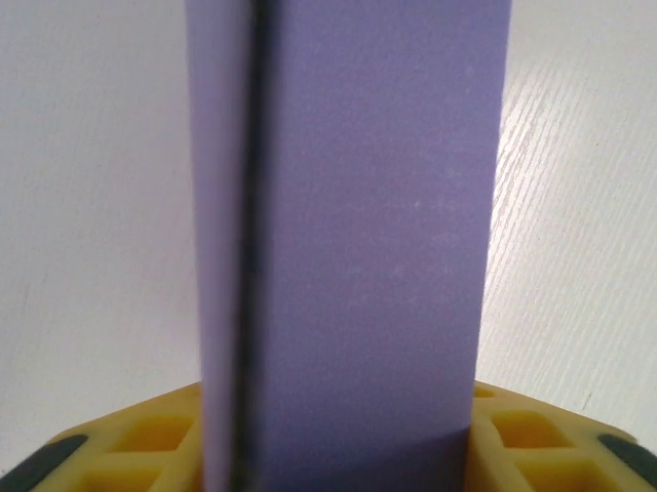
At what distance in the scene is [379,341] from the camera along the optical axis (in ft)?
0.20

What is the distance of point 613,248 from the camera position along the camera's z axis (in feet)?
0.55

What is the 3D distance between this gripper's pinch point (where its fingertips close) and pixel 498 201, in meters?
0.11

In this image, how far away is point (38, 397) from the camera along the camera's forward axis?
0.16 meters

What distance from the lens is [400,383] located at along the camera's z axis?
0.208 ft

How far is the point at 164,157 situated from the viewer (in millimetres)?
149

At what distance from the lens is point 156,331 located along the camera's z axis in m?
0.16

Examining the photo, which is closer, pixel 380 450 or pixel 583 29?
pixel 380 450

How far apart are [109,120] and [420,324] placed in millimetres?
137

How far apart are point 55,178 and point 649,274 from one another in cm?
24.2

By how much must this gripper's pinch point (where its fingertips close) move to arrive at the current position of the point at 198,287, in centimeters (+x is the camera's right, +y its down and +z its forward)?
(-5.1, -1.8, 6.4)

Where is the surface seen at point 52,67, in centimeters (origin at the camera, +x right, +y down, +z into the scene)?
(-9.5, -6.3, 13.9)

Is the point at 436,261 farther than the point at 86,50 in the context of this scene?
No

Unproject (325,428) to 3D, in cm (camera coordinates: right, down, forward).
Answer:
(0.0, 2.8, 6.2)

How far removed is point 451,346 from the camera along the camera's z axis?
0.211 feet

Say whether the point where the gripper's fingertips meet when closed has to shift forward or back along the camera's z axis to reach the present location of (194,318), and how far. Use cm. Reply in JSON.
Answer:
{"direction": "forward", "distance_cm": 6.8}

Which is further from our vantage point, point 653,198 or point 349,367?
point 653,198

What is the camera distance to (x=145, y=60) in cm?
14.2

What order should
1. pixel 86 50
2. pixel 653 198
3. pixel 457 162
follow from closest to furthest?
pixel 457 162
pixel 86 50
pixel 653 198

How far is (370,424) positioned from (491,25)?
63 millimetres

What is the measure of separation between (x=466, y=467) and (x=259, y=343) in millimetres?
42

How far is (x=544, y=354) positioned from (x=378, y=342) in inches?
5.70

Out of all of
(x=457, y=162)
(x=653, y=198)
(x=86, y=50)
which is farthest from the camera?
(x=653, y=198)

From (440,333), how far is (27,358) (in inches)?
6.55

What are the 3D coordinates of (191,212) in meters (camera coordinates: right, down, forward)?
(-0.051, -0.013, 0.154)

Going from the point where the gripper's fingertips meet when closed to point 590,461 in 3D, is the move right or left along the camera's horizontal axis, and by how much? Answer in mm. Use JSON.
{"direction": "right", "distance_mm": 36}

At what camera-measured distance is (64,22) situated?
137mm
